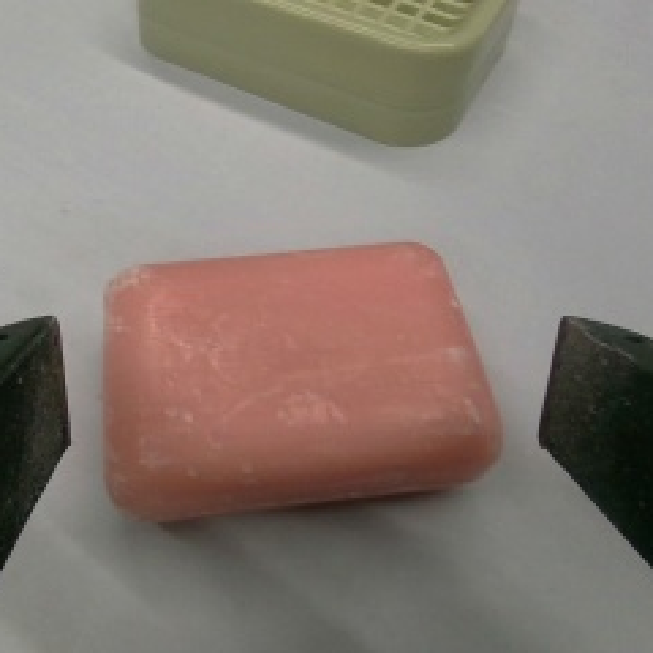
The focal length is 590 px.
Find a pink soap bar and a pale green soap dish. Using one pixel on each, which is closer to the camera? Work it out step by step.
Pink soap bar: at (297, 393), depth: about 11.2 cm
Pale green soap dish: at (376, 63), depth: about 17.2 cm
Comparison: 11.2 < 17.2
Closer: pink soap bar
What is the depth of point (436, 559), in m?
0.124
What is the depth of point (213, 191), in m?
0.180
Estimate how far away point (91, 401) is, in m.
0.144
